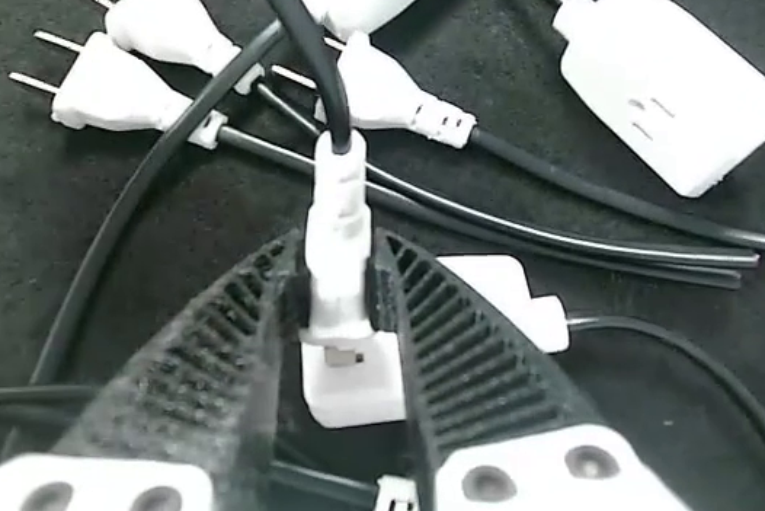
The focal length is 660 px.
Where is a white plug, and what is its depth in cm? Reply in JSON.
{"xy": [663, 82], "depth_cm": 14.9}
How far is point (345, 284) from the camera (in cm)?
11.9
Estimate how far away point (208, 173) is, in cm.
16.6
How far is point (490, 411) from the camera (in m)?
0.085
